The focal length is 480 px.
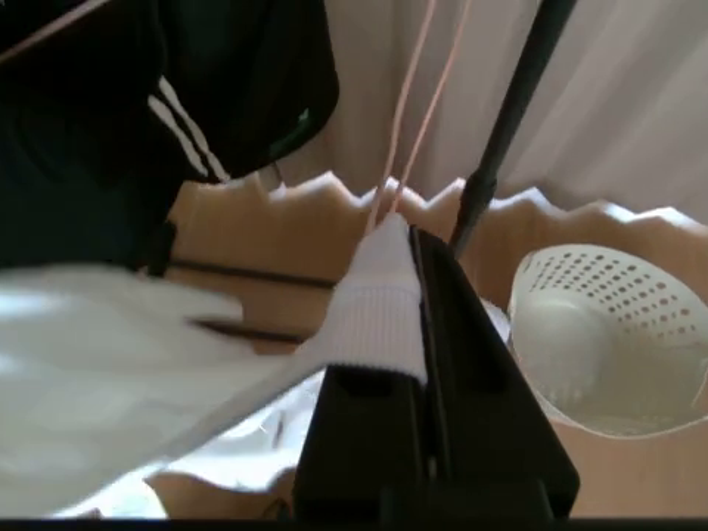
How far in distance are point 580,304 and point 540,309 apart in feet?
0.345

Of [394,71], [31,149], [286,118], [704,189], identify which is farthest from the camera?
[704,189]

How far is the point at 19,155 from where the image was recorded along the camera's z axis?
425 millimetres

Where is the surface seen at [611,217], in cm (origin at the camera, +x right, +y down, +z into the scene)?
(73.6, -13.7, 133.6)

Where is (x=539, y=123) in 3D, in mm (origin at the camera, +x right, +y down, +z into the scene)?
(391, -301, 994)

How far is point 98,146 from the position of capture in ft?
1.489

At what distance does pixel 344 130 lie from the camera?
1.085 metres

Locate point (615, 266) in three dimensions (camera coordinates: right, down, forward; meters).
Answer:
(0.586, 0.002, 1.045)

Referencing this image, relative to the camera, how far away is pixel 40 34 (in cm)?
40.1

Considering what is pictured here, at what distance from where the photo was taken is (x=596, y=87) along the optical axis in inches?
34.67

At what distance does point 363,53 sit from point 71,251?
0.618 meters

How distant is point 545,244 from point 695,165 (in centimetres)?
39.9

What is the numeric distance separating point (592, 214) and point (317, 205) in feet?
2.586

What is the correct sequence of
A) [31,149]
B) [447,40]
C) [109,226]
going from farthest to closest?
[447,40]
[109,226]
[31,149]

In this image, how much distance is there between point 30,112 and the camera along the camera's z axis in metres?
0.405

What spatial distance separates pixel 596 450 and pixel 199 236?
1.195 metres

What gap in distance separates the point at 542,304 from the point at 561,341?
107mm

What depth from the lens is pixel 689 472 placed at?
1139mm

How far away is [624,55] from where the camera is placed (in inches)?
31.55

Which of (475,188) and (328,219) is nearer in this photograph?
(475,188)

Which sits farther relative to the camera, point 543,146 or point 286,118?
point 543,146

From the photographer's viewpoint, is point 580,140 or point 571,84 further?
point 580,140

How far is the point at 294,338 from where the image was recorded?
1.273 m
